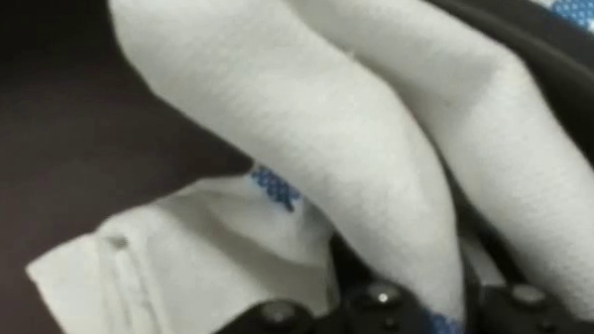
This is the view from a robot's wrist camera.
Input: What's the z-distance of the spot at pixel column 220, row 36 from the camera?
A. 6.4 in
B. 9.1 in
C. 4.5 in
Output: C. 4.5 in
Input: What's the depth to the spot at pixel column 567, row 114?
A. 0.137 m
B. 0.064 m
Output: A. 0.137 m
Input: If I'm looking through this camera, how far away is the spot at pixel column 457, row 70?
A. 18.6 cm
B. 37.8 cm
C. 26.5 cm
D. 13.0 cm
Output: D. 13.0 cm
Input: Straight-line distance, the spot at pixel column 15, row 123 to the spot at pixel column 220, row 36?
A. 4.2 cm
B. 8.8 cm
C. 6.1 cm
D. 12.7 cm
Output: B. 8.8 cm
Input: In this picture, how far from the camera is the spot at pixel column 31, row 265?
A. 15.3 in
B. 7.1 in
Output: B. 7.1 in
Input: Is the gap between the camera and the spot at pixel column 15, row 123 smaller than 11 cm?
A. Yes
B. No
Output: B. No
